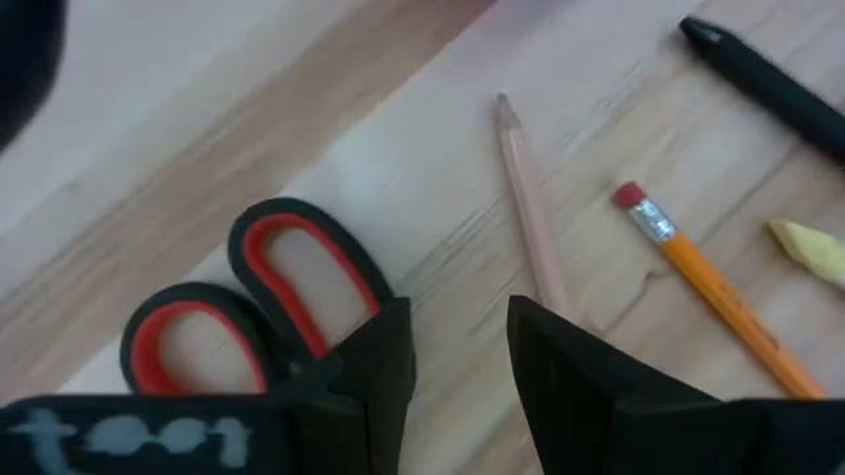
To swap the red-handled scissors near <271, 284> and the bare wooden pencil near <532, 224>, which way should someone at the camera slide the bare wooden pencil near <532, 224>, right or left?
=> left
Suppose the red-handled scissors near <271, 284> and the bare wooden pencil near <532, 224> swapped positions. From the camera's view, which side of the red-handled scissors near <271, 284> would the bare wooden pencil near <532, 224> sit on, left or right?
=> left
